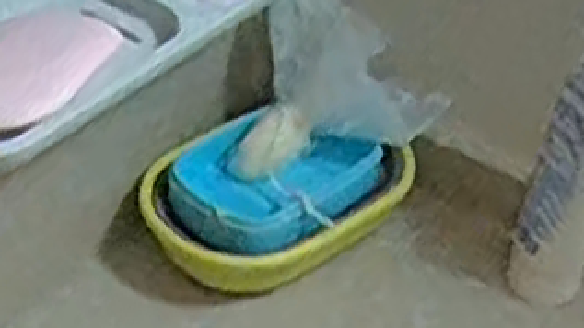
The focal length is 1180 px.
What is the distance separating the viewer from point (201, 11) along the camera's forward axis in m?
0.48

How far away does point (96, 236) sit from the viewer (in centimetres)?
65.5

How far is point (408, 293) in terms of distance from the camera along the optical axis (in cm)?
63.9

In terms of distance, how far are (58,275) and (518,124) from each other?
0.864ft

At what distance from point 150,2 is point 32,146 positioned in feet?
0.33

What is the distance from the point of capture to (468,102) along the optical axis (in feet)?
2.19

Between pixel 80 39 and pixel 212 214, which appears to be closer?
pixel 80 39

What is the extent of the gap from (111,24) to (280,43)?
182mm

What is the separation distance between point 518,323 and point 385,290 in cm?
7.2

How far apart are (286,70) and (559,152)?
16.1cm

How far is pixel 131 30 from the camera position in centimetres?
48.9

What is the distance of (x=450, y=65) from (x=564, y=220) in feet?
0.38

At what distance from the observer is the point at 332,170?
0.65 metres

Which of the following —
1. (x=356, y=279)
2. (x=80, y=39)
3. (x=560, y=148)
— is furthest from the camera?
(x=356, y=279)

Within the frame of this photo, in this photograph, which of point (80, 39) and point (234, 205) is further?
point (234, 205)

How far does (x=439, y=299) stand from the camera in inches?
25.07

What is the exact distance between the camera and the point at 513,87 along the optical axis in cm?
63.9

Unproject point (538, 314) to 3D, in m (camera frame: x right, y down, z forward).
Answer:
(0.128, 0.078, 0.618)

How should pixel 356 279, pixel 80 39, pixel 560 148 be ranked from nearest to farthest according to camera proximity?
1. pixel 80 39
2. pixel 560 148
3. pixel 356 279

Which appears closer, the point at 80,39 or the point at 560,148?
the point at 80,39

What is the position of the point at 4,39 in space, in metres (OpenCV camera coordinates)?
(-0.112, -0.048, 0.459)

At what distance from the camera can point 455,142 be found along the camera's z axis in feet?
2.23

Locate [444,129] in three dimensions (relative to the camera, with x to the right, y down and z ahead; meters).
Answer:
(0.089, -0.020, 0.684)
